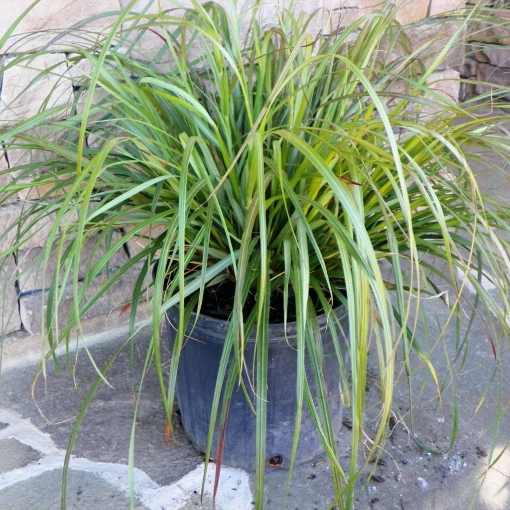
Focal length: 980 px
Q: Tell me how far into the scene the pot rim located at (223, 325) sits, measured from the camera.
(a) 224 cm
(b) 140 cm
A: b
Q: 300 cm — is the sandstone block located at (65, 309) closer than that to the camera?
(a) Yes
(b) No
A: a
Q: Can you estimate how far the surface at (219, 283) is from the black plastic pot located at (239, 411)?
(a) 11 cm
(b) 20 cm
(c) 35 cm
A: b
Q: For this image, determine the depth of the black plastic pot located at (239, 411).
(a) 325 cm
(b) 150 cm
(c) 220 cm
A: b
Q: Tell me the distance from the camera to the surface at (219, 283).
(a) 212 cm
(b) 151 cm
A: b
